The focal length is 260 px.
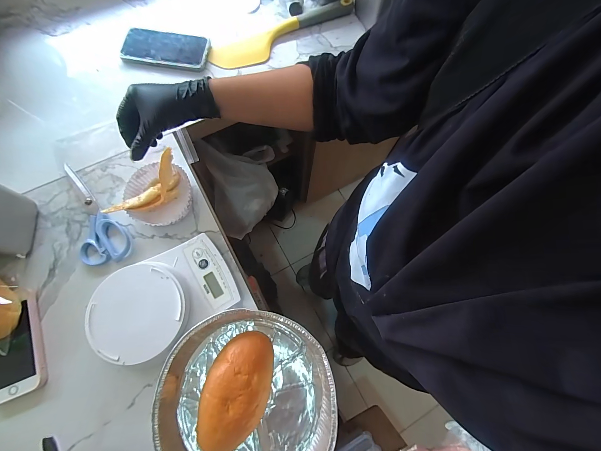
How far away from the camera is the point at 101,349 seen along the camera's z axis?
0.330 m

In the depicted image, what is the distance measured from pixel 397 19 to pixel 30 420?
59.2cm

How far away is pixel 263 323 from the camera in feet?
1.253

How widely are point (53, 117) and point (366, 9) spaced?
0.672 meters

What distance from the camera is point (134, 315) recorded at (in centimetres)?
34.5

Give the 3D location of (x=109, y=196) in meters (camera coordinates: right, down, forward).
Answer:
(-0.316, -0.048, 0.432)

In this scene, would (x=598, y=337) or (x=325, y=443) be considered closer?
(x=598, y=337)

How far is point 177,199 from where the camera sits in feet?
1.429

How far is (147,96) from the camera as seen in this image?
0.334 metres

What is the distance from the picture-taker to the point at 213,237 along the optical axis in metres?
0.418

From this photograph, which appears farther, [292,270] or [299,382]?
[292,270]

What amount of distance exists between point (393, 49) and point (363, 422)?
94.4cm

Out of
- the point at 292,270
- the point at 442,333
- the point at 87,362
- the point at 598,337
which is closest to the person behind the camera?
the point at 598,337

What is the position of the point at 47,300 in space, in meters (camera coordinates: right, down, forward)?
(-0.371, 0.110, 0.384)

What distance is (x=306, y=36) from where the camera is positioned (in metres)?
0.551

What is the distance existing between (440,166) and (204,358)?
378 millimetres

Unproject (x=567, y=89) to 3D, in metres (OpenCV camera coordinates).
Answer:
(0.110, -0.056, 0.108)

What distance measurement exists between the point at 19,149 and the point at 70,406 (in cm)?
47.6

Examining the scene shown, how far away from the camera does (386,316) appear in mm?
192

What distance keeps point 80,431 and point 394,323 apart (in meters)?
0.432

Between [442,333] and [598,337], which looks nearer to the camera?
[598,337]

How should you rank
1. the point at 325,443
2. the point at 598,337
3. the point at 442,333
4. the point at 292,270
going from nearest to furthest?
1. the point at 598,337
2. the point at 442,333
3. the point at 325,443
4. the point at 292,270

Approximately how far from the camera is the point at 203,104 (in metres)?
0.339
